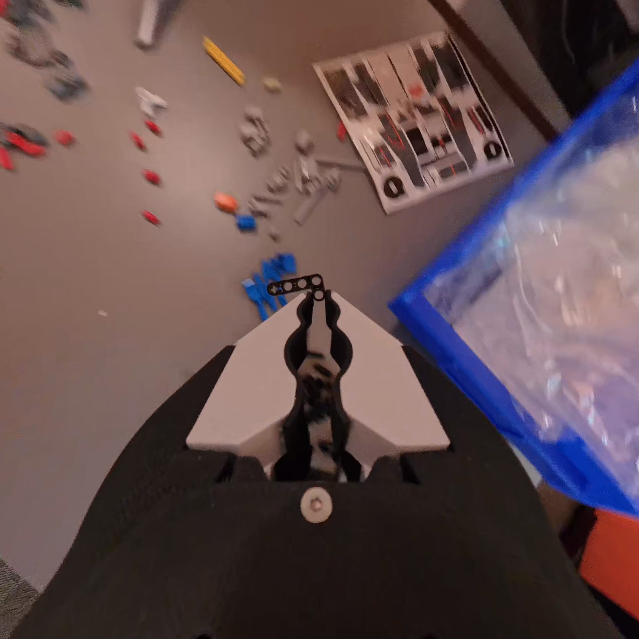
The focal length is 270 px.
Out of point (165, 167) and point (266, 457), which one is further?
point (165, 167)

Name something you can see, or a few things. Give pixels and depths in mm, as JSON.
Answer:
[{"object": "sticker sheet", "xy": [415, 117], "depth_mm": 263}]

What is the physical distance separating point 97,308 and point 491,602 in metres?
0.251

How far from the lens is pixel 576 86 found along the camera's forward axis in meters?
0.286

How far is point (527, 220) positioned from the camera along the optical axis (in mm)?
184

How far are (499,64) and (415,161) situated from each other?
16.5cm

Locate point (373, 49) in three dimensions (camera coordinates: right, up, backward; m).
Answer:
(0.054, 0.265, -0.264)

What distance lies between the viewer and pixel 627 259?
6.96 inches

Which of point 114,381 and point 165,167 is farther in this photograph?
point 165,167

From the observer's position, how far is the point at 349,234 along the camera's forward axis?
0.241m

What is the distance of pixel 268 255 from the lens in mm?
226

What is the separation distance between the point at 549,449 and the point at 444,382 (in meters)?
0.192

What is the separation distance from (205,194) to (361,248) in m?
0.138

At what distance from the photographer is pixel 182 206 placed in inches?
8.51

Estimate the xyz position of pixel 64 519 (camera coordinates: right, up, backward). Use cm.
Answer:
(-17.2, -13.5, -18.1)

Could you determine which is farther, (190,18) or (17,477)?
(190,18)

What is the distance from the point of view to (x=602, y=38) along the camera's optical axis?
254 millimetres

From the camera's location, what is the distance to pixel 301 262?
23.0cm
